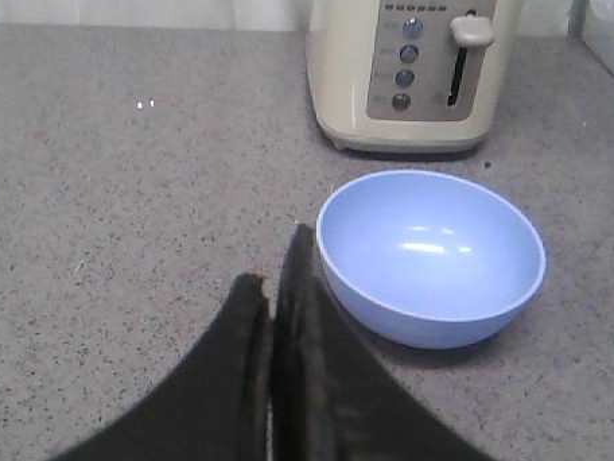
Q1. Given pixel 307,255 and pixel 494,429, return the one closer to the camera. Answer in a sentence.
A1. Of pixel 307,255 and pixel 494,429, the camera is closer to pixel 307,255.

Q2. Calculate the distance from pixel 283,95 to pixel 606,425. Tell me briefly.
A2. Pixel 283,95 and pixel 606,425 are 39.4 centimetres apart.

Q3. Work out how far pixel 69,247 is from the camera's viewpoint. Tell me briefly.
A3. Pixel 69,247 is at a depth of 45.4 centimetres.

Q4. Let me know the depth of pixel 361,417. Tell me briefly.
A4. The depth at pixel 361,417 is 7.6 centimetres.

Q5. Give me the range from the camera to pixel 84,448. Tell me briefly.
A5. The depth at pixel 84,448 is 6.6 centimetres.

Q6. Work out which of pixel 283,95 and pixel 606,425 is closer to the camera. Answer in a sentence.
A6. For pixel 283,95 versus pixel 606,425, closer to the camera is pixel 606,425.

